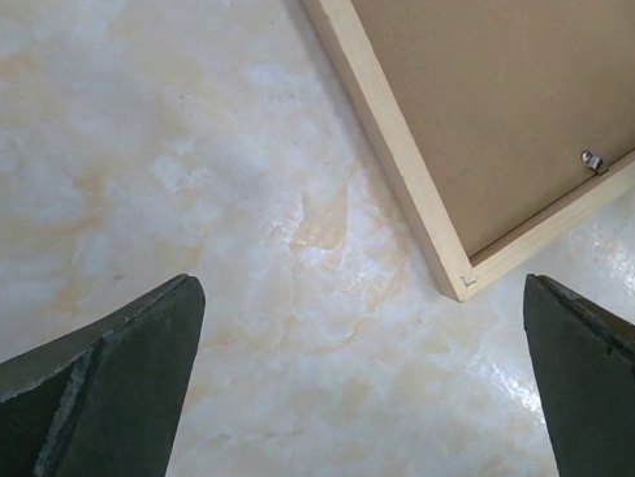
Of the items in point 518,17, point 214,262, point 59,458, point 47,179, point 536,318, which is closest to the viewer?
point 59,458

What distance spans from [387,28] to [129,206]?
154 mm

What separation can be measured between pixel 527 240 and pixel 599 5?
14.9 centimetres

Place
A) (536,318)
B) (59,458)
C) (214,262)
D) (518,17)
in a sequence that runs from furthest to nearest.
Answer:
(518,17) → (214,262) → (536,318) → (59,458)

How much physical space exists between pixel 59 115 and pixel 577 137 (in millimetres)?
275

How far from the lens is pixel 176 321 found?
0.13m

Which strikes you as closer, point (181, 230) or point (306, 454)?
point (181, 230)

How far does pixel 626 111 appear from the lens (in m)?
0.33

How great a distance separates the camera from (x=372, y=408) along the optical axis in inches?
12.56

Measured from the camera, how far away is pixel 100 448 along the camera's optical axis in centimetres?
9.7

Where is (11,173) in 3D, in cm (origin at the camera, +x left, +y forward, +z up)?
(13.1, 25.1, 2.8)

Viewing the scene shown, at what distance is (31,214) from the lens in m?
0.26

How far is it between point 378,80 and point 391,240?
0.283 feet

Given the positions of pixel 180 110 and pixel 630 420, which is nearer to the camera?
pixel 630 420

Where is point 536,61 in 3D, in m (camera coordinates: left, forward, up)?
(-0.126, 0.309, 0.101)

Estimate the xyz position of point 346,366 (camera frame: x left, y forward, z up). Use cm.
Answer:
(-1.7, 31.0, -7.0)

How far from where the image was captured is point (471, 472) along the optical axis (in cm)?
34.6

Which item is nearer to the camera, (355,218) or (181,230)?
(181,230)

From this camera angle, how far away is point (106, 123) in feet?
0.84

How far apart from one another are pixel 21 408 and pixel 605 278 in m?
0.36

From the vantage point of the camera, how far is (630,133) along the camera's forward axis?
329 millimetres

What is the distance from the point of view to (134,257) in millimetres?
270

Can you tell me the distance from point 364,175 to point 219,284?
93 mm
